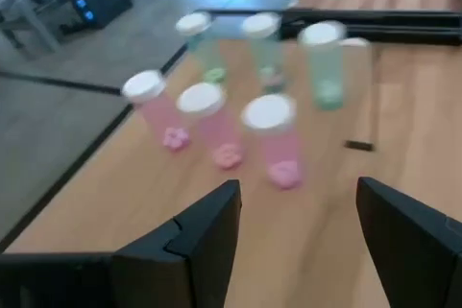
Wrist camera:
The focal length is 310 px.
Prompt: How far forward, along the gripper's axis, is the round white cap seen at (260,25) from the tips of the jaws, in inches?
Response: Approximately 5.9 in

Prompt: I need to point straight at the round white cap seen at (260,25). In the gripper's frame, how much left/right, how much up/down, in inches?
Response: Left 0.7 in, up 2.2 in

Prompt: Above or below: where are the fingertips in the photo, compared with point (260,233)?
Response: Above

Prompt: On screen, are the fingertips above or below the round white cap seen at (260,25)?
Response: Below

